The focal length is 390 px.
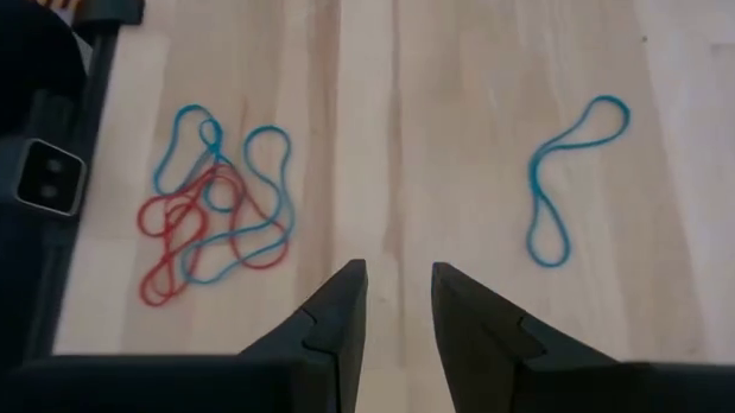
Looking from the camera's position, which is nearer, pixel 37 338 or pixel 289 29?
pixel 37 338

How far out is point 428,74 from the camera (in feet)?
0.965

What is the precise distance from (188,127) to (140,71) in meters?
0.068

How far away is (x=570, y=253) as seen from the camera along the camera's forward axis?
0.836 ft

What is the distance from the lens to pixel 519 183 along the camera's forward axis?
0.269m

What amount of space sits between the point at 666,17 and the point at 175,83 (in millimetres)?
387

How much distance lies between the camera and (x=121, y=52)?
31.1 centimetres

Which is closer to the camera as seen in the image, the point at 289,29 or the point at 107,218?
the point at 107,218

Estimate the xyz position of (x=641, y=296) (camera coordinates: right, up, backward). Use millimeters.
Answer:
(177, -58, -246)

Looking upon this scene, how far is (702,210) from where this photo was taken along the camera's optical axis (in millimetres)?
259

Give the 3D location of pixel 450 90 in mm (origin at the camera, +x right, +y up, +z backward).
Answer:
(62, 87, -290)

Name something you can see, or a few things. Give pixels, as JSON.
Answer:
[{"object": "lone blue band", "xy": [536, 177]}]

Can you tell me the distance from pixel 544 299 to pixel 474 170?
9.7 cm

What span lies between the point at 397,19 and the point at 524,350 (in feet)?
0.990

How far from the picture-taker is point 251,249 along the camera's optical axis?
0.263m

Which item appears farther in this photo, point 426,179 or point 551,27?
point 551,27

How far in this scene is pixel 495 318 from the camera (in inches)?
2.85

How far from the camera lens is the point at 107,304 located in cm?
25.6
